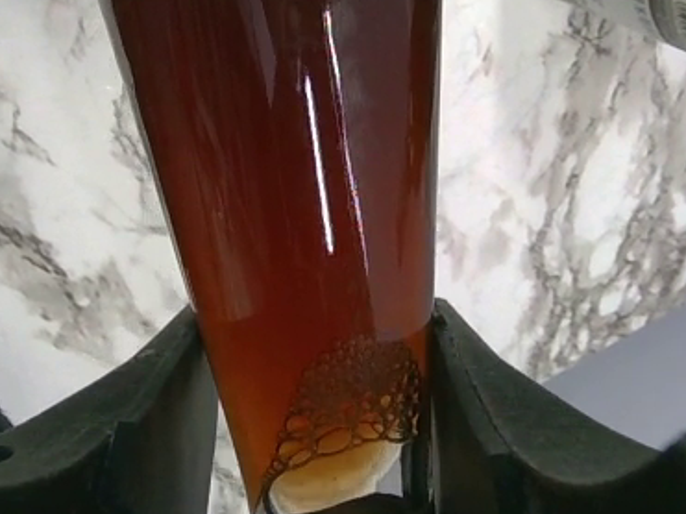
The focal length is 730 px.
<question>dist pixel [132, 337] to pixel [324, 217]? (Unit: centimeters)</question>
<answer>About 25 cm.</answer>
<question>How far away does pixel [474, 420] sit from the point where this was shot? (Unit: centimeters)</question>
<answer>Its depth is about 8 cm.</answer>
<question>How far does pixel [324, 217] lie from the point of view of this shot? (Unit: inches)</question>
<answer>Around 4 in.</answer>
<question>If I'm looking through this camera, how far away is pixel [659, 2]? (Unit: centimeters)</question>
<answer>Depth: 24 cm.</answer>
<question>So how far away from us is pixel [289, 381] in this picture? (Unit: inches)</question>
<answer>4 in, roughly.</answer>
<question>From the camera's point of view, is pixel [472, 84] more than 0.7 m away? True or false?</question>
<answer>False</answer>
